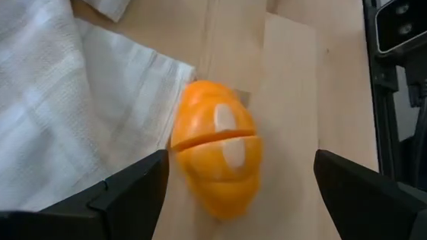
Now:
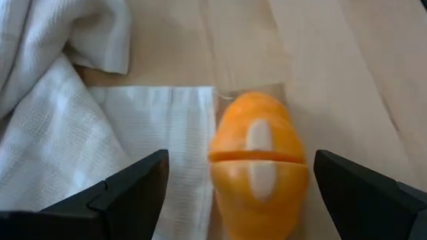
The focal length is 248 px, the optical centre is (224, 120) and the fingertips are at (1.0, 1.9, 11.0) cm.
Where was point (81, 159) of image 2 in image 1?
[43, 78]
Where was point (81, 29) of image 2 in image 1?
out of view
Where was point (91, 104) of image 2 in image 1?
[73, 32]
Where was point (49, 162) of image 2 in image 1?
[1, 67]
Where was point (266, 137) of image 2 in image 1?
[230, 119]
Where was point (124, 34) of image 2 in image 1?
out of view
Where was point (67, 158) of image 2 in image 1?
[27, 71]
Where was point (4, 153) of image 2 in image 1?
out of view
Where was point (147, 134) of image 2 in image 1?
[117, 82]
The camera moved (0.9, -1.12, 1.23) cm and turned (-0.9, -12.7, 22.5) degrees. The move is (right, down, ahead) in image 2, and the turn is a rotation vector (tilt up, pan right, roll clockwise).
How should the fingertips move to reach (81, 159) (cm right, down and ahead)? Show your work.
Match in image 1: (43, 78)
Lens distortion: small
With the camera's turn undone = (43, 78) rotated by (0.9, 12.7, -22.5) degrees = (113, 133)
Shift in x = 113 − 81 = 32 px
Pixels from centre = 113 − 224 = -111 px
Depth = (focal length × move right − pixels from centre × move ahead) / shift = (248 × 0.9 − (-111) × 1.23) / 32 = (223.2 − (-136.53)) / 32 = 359.73 / 32 = 11.2 cm
Right of the camera = (x − centre x) × depth / focal length = (81 − 224) × 11.2 / 248 = -6.5 cm
Down from the camera = (y − centre y) × depth / focal length = (159 − 120) × 11.2 / 248 = 1.8 cm
Offset = (right, down, depth) − fingertips = (-6.5, 1.8, 11.2) − (1.0, 1.9, 11.0) = (-7.5, -0.1, 0.2) cm
Between the fingers? no
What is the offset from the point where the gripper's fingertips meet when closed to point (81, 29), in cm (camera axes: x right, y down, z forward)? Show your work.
Match in image 1: out of view, so can't triangulate
Depth by eye ≈ 13.2 cm
Right of the camera = (x − centre x) × depth / focal length = (81 − 224) × 13.2 / 248 = -7.6 cm
Down from the camera = (y − centre y) × depth / focal length = (29 − 120) × 13.2 / 248 = -4.8 cm
Offset = (right, down, depth) − fingertips = (-7.6, -4.8, 13.2) − (1.0, 1.9, 11.0) = (-8.6, -6.7, 2.2) cm
Between the fingers? no
